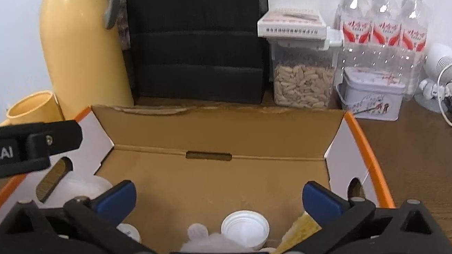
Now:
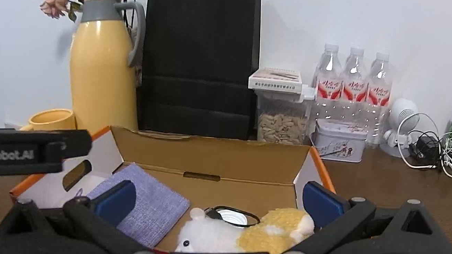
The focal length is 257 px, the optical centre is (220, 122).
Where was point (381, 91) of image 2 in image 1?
[417, 34]
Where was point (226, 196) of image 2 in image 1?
[239, 179]
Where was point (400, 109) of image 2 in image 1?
[437, 56]
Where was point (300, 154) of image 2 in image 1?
[331, 121]
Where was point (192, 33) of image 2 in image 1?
out of view
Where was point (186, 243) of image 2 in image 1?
out of view
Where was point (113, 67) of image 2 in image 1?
[88, 33]
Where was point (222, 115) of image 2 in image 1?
[229, 71]
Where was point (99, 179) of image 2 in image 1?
[77, 183]
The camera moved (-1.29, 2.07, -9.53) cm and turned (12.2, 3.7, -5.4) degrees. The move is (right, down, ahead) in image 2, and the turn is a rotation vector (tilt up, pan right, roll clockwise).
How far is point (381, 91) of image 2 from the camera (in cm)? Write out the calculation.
Same point in image 1: (417, 34)
Lens distortion: too large to triangulate
Estimated depth ≈ 49.1 cm
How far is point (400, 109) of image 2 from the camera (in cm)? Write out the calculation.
Same point in image 1: (437, 56)
Lens distortion: too large to triangulate
Estimated depth ≈ 48.1 cm
